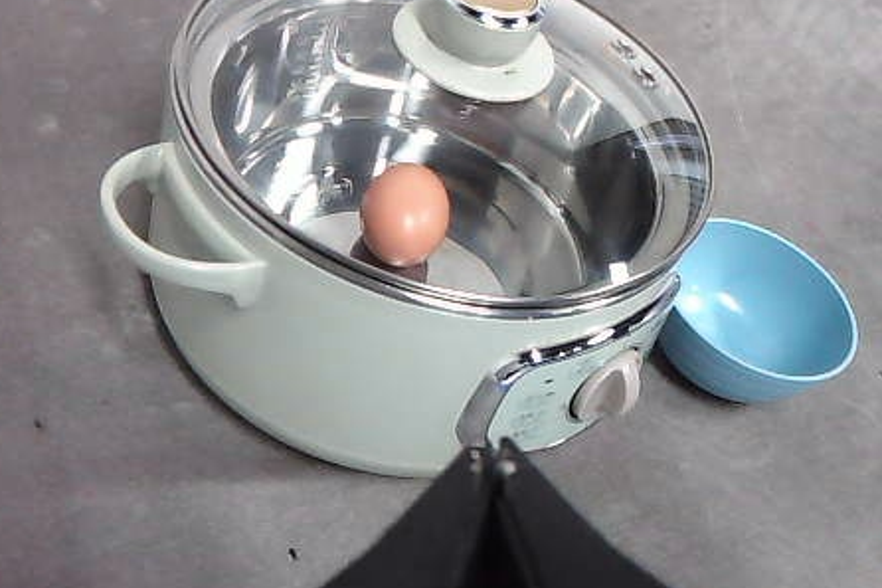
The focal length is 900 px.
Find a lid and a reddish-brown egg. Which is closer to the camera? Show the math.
Lid: pixel (596, 137), depth ≈ 47.4 cm
Reddish-brown egg: pixel (408, 214), depth ≈ 41.6 cm
Depths: 41.6 < 47.4
Closer to the camera: reddish-brown egg
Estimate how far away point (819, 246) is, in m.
0.643
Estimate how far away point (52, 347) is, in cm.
41.1
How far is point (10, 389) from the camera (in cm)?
39.2
